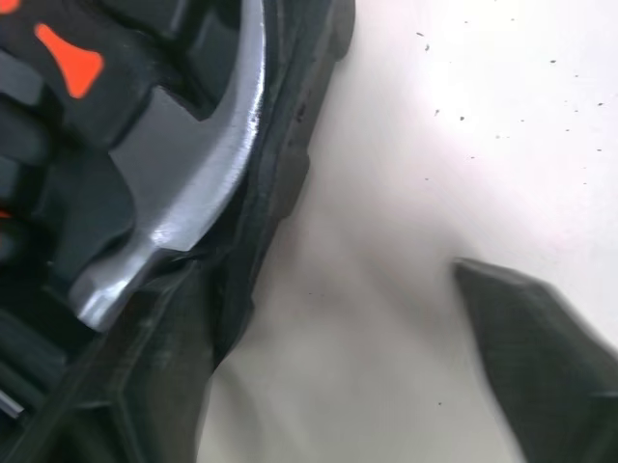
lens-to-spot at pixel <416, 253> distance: 11 centimetres
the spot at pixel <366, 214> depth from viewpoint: 11 centimetres
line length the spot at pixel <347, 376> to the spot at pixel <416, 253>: 4 centimetres
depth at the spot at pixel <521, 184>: 10 centimetres
